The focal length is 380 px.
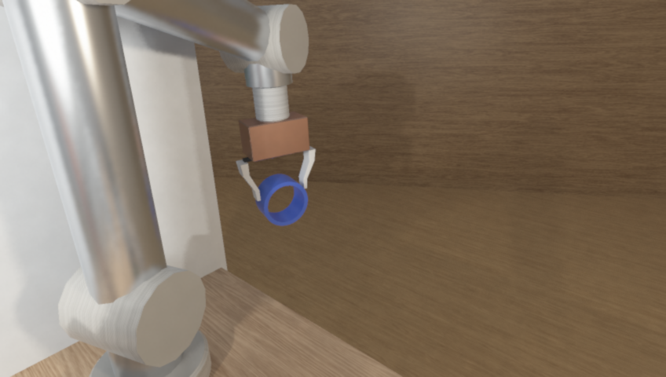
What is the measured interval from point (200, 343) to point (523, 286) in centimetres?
192.8

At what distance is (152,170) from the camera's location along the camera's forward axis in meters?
0.57

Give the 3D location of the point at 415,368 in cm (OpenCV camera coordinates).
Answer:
(33.1, 72.0, 150.9)

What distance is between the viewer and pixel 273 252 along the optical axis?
2352 millimetres

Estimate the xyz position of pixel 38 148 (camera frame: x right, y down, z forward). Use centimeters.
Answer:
(-35.9, -4.8, 45.9)

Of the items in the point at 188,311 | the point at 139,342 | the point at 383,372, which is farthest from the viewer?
the point at 383,372

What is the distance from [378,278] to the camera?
2.08m

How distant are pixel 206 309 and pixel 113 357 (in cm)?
18.8

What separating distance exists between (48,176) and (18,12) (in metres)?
0.24

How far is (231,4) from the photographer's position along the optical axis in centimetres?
47.6

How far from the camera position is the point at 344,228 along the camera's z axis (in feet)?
8.60

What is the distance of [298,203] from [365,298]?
50.78 inches

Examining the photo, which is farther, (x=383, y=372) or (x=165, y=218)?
(x=165, y=218)

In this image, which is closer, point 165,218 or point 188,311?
point 188,311

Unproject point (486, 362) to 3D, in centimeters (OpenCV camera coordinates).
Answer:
(62.3, 70.5, 153.1)

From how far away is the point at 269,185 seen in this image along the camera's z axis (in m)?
0.71

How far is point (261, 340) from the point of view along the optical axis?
54.1 centimetres

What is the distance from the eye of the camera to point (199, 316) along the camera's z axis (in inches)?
18.13

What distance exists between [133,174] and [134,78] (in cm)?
22.6

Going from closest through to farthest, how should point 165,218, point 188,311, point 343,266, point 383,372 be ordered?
point 188,311
point 383,372
point 165,218
point 343,266

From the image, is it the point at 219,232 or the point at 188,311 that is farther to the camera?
the point at 219,232

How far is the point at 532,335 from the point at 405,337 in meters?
0.56

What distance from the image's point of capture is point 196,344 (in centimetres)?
49.0
